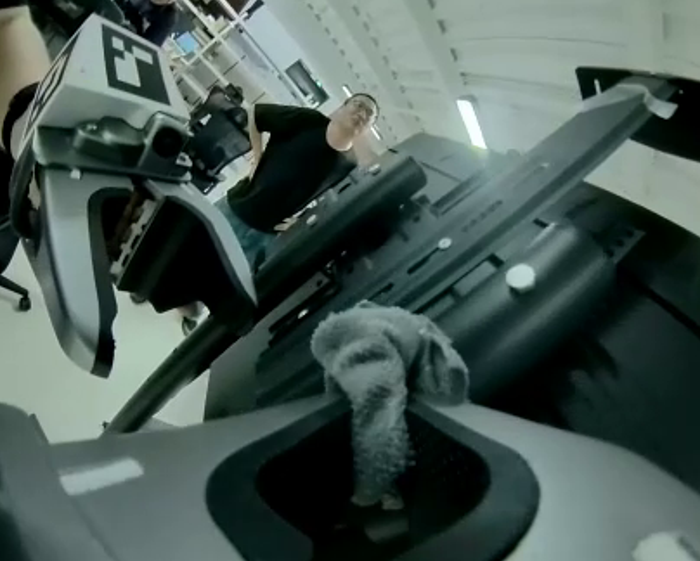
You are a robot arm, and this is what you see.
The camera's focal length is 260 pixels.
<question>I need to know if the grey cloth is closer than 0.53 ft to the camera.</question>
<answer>Yes</answer>
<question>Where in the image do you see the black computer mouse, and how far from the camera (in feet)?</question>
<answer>I'd need a view that shows the black computer mouse, and this one doesn't.</answer>
